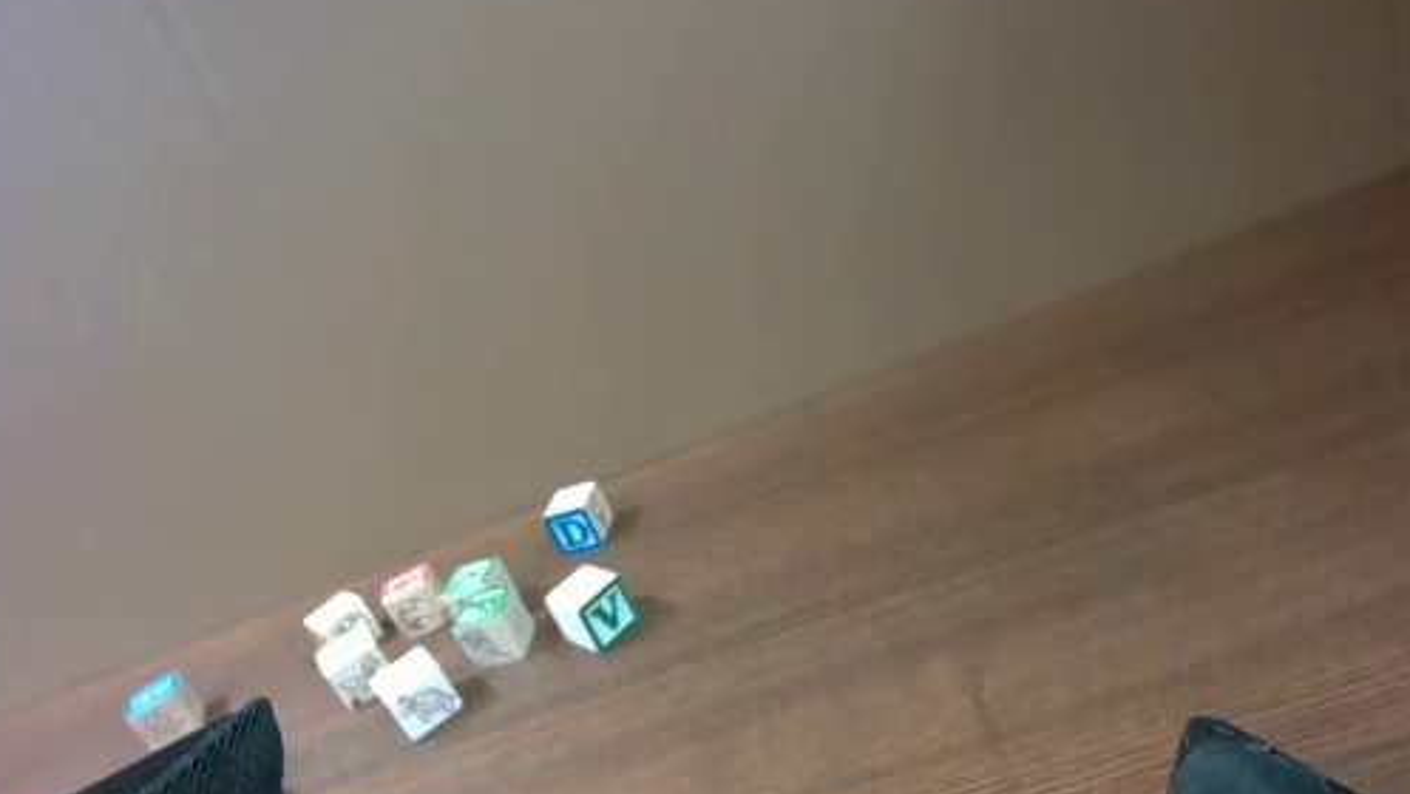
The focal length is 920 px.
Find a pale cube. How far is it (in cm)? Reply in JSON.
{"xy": [409, 681], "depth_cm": 44.9}
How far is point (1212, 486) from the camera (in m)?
0.393
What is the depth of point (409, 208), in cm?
55.7
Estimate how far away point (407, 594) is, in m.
0.535
